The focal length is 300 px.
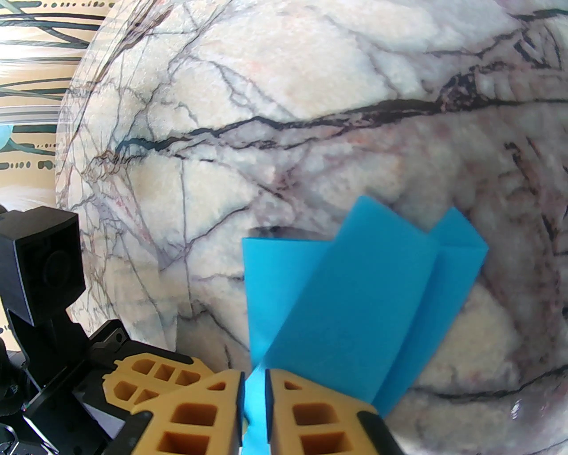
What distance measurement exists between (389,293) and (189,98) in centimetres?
12.1

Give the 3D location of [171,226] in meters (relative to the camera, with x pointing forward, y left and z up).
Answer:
(0.153, 0.045, 0.002)

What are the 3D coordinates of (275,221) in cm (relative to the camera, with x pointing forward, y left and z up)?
(10.2, -0.6, 0.3)

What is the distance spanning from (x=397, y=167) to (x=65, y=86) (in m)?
0.632

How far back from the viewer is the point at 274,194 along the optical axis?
0.102m

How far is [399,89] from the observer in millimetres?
66

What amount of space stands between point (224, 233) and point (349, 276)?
5.9 centimetres

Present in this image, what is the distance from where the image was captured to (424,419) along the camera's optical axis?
66 millimetres

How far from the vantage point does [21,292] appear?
87 mm

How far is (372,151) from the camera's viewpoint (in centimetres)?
7.5

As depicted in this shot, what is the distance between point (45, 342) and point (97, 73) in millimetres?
282

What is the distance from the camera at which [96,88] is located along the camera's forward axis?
0.256 meters

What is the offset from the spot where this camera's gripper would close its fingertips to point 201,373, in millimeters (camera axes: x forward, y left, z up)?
(35, 28, -17)

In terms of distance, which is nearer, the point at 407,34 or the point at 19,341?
the point at 407,34

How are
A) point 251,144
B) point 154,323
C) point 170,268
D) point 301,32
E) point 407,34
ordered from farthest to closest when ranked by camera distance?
1. point 154,323
2. point 170,268
3. point 251,144
4. point 301,32
5. point 407,34

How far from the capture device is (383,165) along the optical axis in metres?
0.073

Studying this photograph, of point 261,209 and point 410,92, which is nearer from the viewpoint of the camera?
point 410,92

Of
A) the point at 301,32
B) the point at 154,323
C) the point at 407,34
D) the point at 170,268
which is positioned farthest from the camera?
the point at 154,323

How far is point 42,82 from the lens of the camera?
397mm

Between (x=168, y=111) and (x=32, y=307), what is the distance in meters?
0.119

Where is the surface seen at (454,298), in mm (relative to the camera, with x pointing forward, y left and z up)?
(60, -49, -17)

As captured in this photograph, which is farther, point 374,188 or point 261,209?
point 261,209

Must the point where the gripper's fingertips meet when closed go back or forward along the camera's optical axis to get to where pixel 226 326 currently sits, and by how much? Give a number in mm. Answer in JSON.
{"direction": "forward", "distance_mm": 39}

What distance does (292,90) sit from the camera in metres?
0.091

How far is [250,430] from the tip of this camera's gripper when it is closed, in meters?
0.045

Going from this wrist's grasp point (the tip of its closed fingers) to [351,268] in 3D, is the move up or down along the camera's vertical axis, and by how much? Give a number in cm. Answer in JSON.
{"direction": "up", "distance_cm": 3.9}

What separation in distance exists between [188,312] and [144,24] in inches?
8.09
